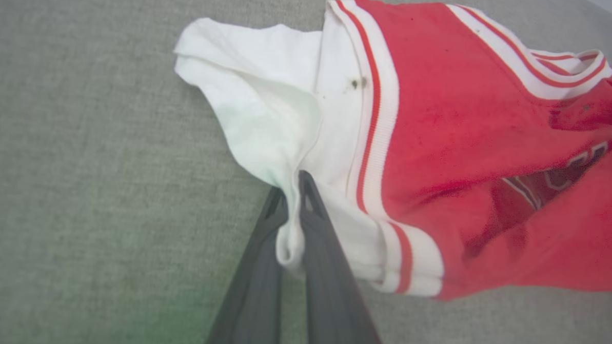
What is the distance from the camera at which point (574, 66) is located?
0.17 meters

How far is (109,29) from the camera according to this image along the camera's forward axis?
0.11 m

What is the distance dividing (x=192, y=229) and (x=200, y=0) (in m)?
0.12

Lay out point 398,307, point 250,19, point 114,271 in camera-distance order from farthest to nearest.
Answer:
point 250,19, point 398,307, point 114,271

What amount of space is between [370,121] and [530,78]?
4.91 inches

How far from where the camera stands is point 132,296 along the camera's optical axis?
92mm

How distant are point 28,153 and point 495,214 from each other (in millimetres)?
218

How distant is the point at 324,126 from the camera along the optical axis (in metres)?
0.12

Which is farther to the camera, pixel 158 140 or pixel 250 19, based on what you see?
pixel 250 19

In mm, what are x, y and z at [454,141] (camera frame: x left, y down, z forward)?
(-81, -16, 135)

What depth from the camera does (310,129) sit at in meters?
0.11

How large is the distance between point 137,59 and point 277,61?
0.217 ft

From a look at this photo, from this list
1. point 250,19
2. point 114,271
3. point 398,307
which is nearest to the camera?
point 114,271

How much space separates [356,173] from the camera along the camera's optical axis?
0.393 ft

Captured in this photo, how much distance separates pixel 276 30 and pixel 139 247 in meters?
0.12

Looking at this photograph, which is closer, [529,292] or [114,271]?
[114,271]

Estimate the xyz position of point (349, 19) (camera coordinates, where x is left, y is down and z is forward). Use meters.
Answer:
(-0.025, -0.087, 0.138)

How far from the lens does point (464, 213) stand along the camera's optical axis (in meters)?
0.12

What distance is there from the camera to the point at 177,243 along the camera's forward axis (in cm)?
9.9

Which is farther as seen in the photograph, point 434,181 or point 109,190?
point 434,181

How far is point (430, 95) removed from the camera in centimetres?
13.3

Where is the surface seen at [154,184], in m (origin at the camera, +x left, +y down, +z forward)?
(0.062, 0.005, 0.102)

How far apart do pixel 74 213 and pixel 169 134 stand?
0.150 ft
